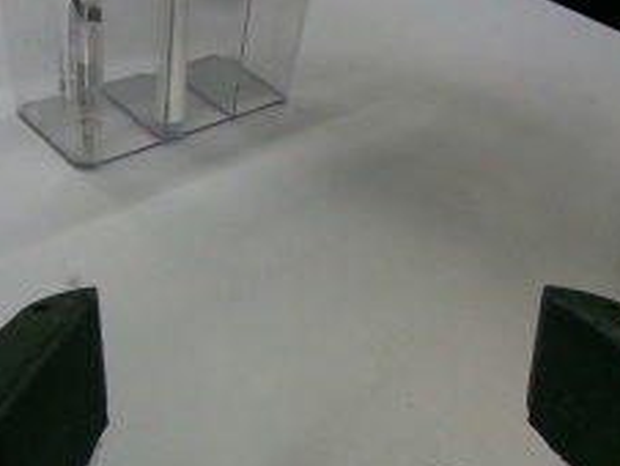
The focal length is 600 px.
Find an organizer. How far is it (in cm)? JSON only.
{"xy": [144, 45], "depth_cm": 22.8}
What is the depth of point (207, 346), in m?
0.194
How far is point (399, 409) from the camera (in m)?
0.188
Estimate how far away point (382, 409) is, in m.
0.187
